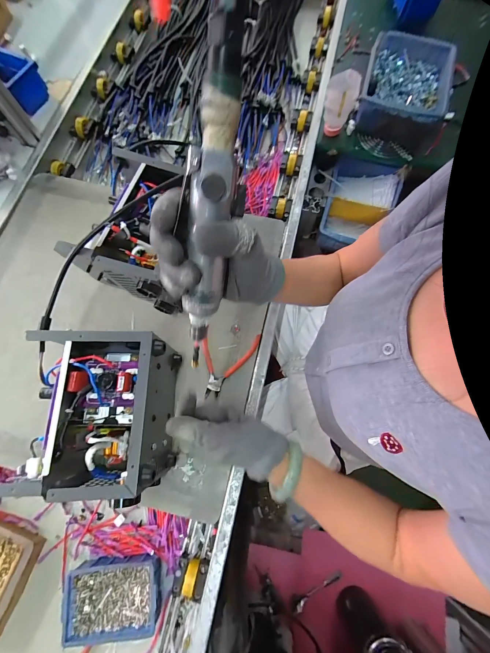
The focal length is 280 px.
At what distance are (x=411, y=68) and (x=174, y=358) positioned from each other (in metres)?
0.88

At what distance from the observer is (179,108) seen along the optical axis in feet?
2.67

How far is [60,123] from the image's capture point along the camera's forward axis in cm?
69.2

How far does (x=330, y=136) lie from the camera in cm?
65.9

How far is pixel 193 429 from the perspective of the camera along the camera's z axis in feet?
1.01

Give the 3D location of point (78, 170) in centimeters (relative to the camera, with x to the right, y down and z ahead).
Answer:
(-42.3, -39.6, 69.9)

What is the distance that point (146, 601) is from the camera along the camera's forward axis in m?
0.45

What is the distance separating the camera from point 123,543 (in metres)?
0.50

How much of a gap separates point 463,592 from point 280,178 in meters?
0.77

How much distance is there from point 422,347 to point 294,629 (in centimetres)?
79.0

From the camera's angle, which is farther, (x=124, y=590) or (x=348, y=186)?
(x=348, y=186)

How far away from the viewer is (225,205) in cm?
22.2

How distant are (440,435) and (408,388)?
0.131ft

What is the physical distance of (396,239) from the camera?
0.29m

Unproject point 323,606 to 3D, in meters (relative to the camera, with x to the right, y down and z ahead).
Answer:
(0.199, 0.714, 0.700)

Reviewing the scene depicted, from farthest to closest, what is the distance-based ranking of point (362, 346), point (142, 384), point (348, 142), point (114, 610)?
1. point (348, 142)
2. point (114, 610)
3. point (142, 384)
4. point (362, 346)

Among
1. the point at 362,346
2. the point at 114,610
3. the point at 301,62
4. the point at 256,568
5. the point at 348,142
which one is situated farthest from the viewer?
the point at 301,62

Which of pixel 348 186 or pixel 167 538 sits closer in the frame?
pixel 167 538

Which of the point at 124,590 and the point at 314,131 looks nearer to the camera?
the point at 124,590

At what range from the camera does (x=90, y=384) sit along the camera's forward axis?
0.38 m

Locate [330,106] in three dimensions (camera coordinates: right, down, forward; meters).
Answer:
(0.185, -0.473, 0.592)

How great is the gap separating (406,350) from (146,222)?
1.420 ft

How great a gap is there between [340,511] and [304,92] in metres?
1.01
